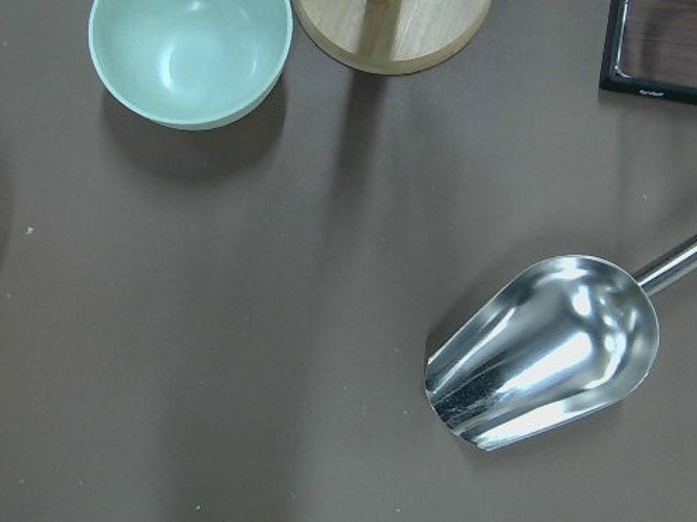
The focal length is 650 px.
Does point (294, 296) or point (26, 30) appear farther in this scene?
point (26, 30)

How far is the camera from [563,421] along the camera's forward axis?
41.7cm

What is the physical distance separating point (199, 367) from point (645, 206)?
330 mm

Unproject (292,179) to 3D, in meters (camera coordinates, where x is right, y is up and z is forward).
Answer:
(-0.041, 0.059, 0.467)

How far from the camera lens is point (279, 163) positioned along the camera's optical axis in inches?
18.45

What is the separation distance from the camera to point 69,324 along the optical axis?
0.447m

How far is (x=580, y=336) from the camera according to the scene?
1.388 ft

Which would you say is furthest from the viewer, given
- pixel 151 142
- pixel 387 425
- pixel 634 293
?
pixel 151 142

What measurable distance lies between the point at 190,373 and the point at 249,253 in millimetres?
93

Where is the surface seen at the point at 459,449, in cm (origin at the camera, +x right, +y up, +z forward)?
(7.4, -12.6, 43.8)

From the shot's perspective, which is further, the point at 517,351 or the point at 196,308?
the point at 196,308

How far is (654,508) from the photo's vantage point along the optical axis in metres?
0.434

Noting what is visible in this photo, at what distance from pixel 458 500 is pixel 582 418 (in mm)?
99

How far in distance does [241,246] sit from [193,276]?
0.040 meters

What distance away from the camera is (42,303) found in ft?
1.475

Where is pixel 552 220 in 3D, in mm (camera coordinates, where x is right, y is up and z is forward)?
(142, 28, 465)

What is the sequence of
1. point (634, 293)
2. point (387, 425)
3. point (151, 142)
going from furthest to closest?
point (151, 142) → point (387, 425) → point (634, 293)

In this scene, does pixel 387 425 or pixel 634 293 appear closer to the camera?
pixel 634 293

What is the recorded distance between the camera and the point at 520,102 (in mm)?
479

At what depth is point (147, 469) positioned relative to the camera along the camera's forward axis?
17.02 inches

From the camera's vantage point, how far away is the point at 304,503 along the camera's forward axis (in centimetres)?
43.1

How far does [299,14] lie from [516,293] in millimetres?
256

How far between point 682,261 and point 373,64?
24.3 cm
